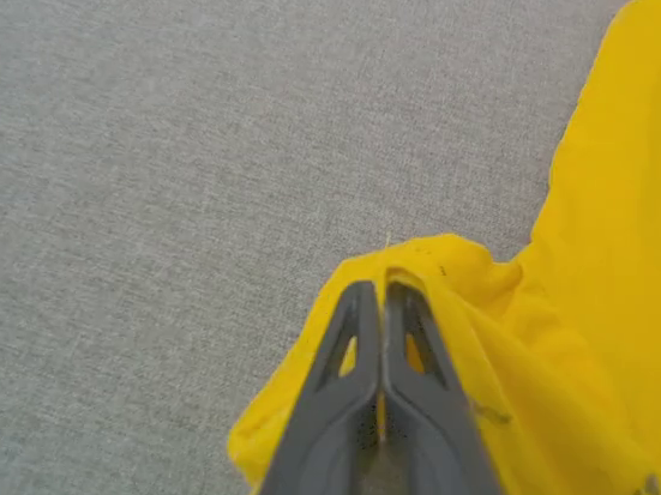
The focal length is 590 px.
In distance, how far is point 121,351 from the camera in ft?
0.541

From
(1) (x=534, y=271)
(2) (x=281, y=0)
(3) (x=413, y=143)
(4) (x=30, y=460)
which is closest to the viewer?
(4) (x=30, y=460)

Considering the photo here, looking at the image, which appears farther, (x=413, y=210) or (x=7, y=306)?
(x=413, y=210)

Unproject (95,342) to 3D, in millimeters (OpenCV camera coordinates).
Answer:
(-62, 25, 166)

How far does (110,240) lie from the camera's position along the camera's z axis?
0.182m

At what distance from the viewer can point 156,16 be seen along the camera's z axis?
0.803 feet

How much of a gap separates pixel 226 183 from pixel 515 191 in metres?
0.101

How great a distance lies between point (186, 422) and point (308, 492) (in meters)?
0.100

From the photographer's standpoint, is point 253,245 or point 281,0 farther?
point 281,0

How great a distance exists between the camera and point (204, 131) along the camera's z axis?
208mm

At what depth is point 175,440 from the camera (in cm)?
15.4

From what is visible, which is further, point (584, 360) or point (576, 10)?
point (576, 10)

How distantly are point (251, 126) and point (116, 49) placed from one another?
0.065 meters

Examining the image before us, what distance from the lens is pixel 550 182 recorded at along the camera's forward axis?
20.9cm

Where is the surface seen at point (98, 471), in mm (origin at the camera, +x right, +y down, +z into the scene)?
(-55, 53, 149)

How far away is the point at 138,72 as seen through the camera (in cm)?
22.3

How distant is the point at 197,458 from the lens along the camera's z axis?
15.2 cm

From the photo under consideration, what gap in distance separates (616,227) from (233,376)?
0.132m

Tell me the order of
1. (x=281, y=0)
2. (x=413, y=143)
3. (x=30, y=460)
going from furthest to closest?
(x=281, y=0)
(x=413, y=143)
(x=30, y=460)

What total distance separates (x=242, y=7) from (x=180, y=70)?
50 mm

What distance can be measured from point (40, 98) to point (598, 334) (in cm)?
20.0

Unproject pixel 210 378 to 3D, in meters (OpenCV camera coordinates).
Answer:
(-0.031, 0.035, 0.163)

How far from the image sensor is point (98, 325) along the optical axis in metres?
0.168
